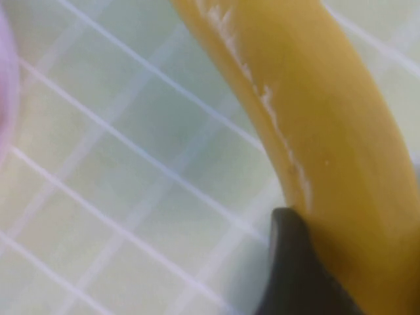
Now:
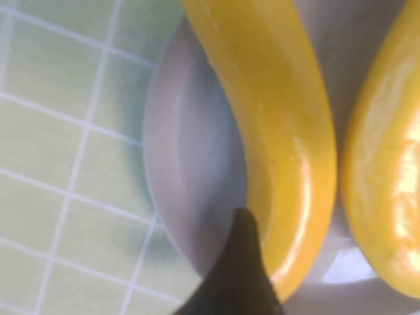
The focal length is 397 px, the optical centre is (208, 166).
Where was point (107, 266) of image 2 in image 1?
out of view
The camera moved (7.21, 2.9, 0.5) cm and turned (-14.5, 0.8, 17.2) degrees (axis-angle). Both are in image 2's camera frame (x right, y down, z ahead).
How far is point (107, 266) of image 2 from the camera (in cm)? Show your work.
In image 1: out of view, so can't triangulate
Depth ≈ 23.5 cm
